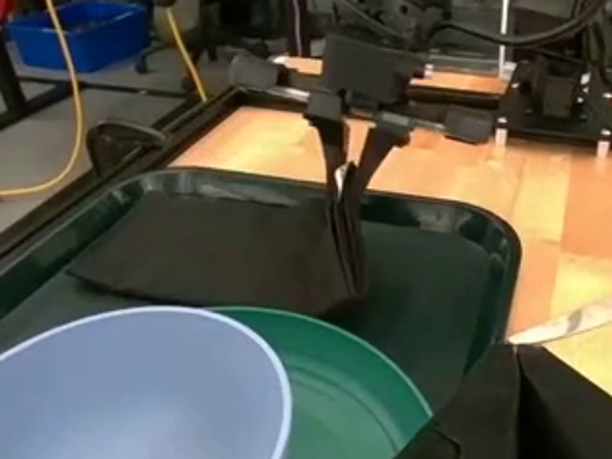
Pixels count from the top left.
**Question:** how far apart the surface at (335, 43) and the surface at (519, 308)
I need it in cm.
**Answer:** about 22cm

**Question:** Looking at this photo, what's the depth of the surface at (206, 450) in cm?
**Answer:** about 33cm

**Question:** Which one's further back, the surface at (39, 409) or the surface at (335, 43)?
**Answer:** the surface at (335, 43)

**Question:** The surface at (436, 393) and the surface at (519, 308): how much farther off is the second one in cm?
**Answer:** about 6cm

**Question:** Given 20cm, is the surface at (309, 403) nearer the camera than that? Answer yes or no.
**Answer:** no

